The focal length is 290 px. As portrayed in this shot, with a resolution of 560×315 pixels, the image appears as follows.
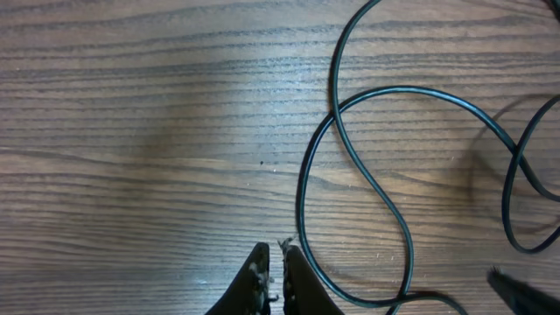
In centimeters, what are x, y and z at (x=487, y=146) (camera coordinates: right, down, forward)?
(15.9, -0.9, 21.6)

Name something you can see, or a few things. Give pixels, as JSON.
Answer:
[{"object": "thin black flexible cables", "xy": [395, 89]}]

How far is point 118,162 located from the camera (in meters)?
0.170

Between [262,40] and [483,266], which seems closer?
[262,40]

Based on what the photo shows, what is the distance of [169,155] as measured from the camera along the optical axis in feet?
0.573

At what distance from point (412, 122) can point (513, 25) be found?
102 millimetres

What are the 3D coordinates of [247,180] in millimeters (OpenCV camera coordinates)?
(-22, 15, 186)

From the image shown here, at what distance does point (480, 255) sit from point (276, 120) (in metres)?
0.205

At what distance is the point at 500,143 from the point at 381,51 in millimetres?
124

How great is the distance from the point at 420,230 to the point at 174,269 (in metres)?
0.181

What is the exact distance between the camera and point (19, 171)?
0.528 ft

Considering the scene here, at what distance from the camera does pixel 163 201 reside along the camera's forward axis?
0.178 meters

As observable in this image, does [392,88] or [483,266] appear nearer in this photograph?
[392,88]

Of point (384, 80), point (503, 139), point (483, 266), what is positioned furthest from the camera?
point (483, 266)

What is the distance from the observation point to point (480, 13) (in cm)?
19.7

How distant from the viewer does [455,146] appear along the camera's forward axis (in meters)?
0.211

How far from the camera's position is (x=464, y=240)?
0.744 ft

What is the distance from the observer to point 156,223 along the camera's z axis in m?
0.180
